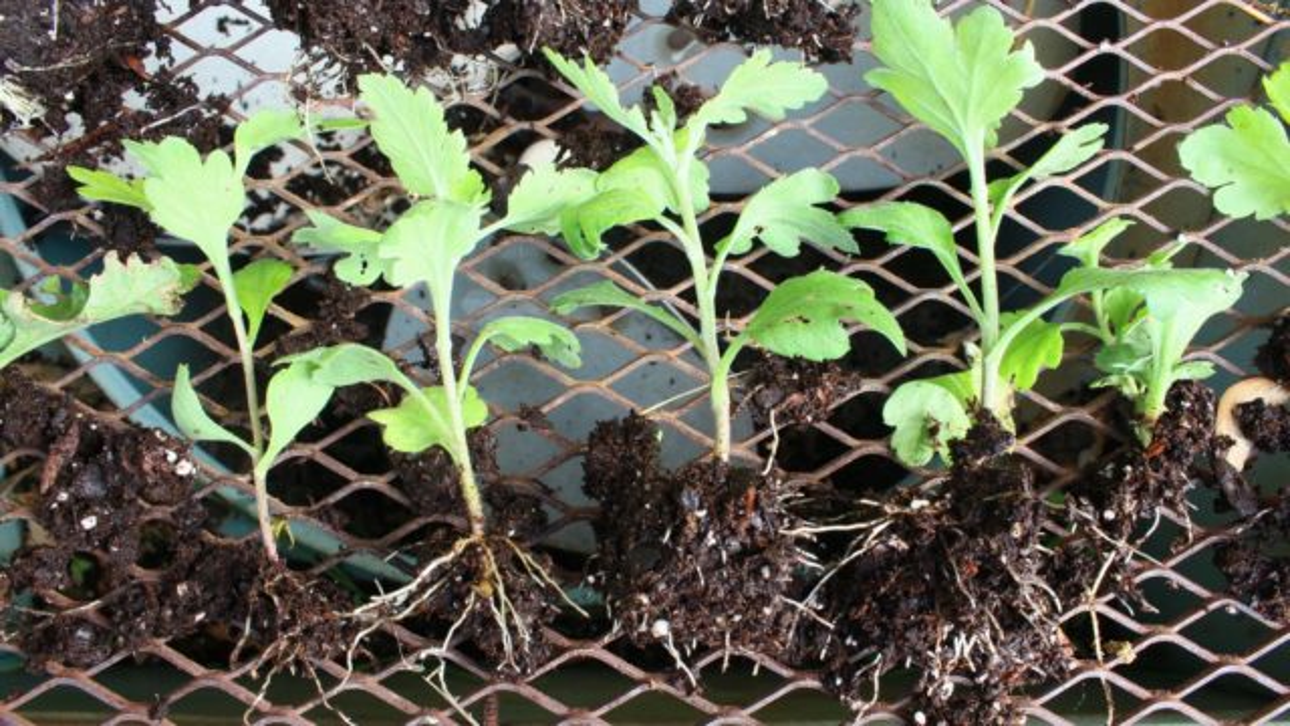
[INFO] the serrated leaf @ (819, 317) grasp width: 0.019 meters.
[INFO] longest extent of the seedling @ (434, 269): 0.111 meters.
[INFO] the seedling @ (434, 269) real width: 0.059 meters.
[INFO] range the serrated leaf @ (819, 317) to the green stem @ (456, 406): 0.082 meters.
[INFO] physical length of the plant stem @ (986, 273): 0.060 meters.
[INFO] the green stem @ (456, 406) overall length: 0.058 meters.
